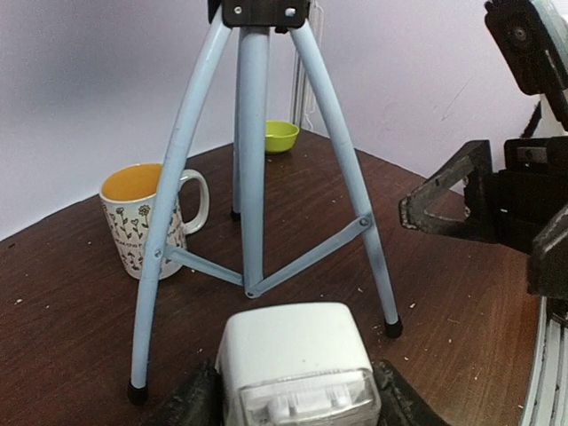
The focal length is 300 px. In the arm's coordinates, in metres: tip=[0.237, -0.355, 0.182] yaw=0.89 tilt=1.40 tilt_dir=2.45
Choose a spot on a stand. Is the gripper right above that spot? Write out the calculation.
Stand: at (255, 26)
Where the gripper would land: (295, 377)
Offset right in the picture: about -0.033 m
Offset up in the picture: about 0.143 m
Picture right, in the arm's axes = (cos(yaw), sin(yaw)) = (cos(0.89), sin(0.89)) = (0.629, 0.777)
Picture up, in the arm's axes = (-sin(yaw), cos(yaw)) = (-0.777, 0.629)
Move = offset right * picture right + offset up * picture up = -0.033 * (0.629, 0.777) + 0.143 * (-0.777, 0.629) = (-0.132, 0.064) m
Target = tip + move = (0.237, -0.355) + (-0.132, 0.064) = (0.105, -0.291) m
Length of the move = sqrt((-0.132)^2 + 0.064^2) = 0.147 m
Lined up (within 0.02 m)? 0.147 >= 0.02, so no
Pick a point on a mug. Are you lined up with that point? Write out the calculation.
Mug: at (127, 193)
Where the gripper would land: (295, 377)
Offset right in the picture: about -0.194 m
Offset up in the picture: about 0.234 m
Picture right, in the arm's axes = (cos(yaw), sin(yaw)) = (cos(0.89), sin(0.89)) = (0.629, 0.777)
Picture up, in the arm's axes = (-sin(yaw), cos(yaw)) = (-0.777, 0.629)
Move = offset right * picture right + offset up * picture up = -0.194 * (0.629, 0.777) + 0.234 * (-0.777, 0.629) = (-0.304, -0.004) m
Target = tip + move = (0.237, -0.355) + (-0.304, -0.004) = (-0.067, -0.359) m
Length of the move = sqrt((-0.304)^2 + (-0.004)^2) = 0.304 m
Lined up (within 0.02 m)? 0.304 >= 0.02, so no
